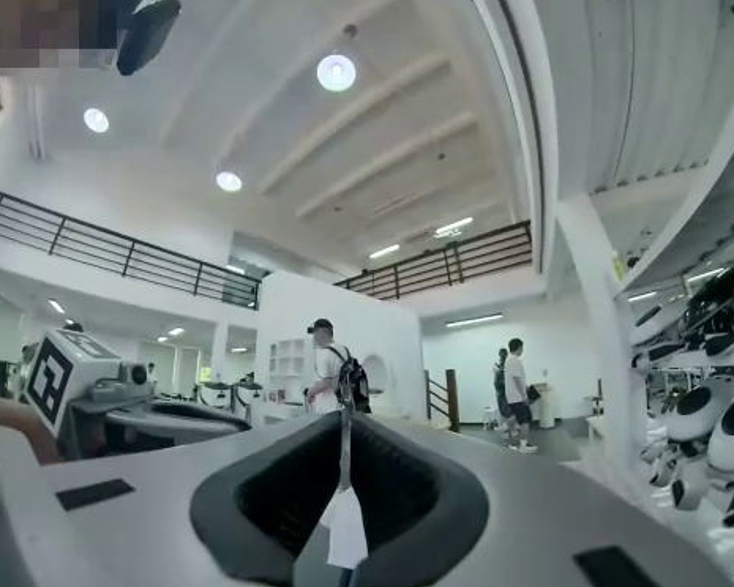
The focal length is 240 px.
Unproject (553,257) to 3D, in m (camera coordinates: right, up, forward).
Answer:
(2.146, 0.418, 2.390)

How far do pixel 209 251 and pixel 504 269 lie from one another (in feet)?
20.333

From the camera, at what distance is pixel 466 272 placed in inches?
171.81

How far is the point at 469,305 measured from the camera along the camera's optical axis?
405.9cm

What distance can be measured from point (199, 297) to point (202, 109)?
13.193 feet

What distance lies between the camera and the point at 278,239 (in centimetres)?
651.4

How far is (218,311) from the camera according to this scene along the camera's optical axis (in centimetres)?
471.5

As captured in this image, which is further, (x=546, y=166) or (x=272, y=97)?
(x=272, y=97)

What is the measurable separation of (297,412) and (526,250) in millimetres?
4667

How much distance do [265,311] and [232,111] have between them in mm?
4423

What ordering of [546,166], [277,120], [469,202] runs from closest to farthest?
1. [546,166]
2. [277,120]
3. [469,202]

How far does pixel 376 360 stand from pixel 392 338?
38.6cm

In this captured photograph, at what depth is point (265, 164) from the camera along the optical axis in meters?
5.348

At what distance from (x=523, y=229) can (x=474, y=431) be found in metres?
3.810

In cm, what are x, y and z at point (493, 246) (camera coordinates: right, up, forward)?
(234.7, 86.9, 417.2)

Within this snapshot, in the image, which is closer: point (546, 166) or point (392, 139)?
point (546, 166)

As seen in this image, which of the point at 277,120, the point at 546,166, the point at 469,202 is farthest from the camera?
the point at 469,202

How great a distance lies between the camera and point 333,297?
398.1 centimetres

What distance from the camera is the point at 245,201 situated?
19.002 feet

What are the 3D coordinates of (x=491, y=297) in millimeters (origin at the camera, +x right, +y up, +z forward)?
(2129, -58, 3866)

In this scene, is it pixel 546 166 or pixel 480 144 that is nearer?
pixel 546 166

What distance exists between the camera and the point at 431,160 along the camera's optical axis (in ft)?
17.697

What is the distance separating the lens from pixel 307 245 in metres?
7.294
